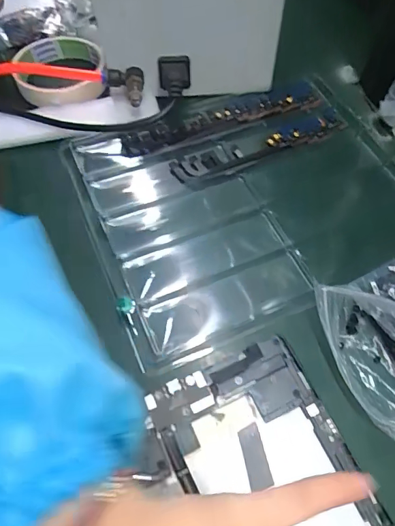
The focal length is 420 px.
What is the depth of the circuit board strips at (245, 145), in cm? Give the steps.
Opposite edges: (176, 178), (336, 116)
Physical size ≈ 15.7 cm
Apparent size = √((336 - 176)² + (178 - 116)²) = 172 px
Depth = focal length · physical size / apparent size = 420 · 15.7 / 172 = 38.3 cm
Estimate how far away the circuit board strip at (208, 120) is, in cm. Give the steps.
Opposite edges: (121, 146), (314, 89)
Physical size ≈ 18.5 cm
Apparent size = √((314 - 121)² + (146 - 89)²) = 201 px
Depth = focal length · physical size / apparent size = 420 · 18.5 / 201 = 38.7 cm
